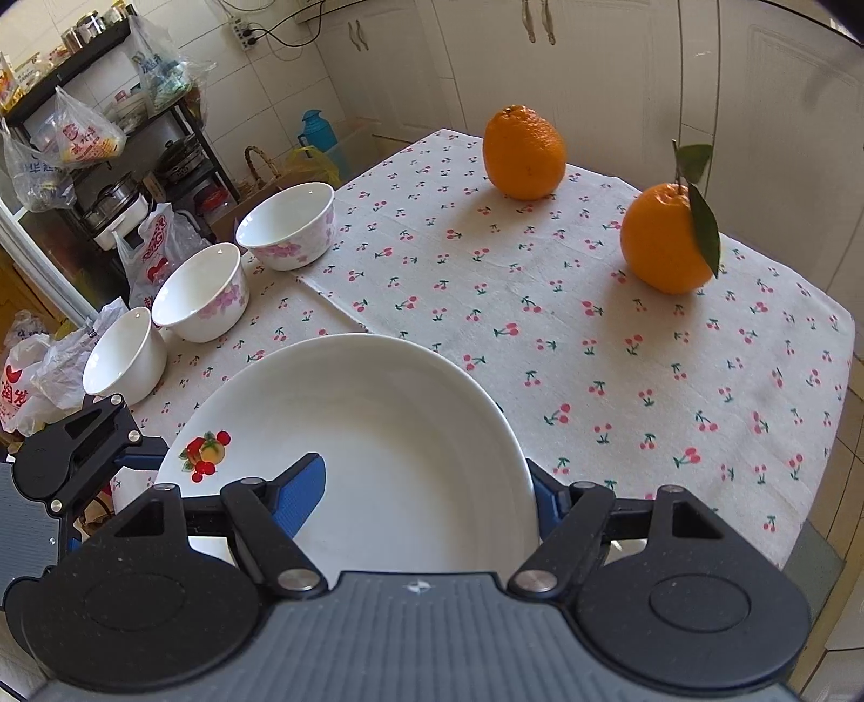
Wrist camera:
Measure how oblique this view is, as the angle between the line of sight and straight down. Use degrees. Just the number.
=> 38
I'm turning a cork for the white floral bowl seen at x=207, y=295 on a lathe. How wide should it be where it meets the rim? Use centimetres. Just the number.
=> 10.3
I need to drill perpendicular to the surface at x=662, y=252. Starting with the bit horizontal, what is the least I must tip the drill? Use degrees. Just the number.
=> 8
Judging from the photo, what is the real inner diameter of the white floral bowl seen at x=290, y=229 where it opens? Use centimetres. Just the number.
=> 10.1
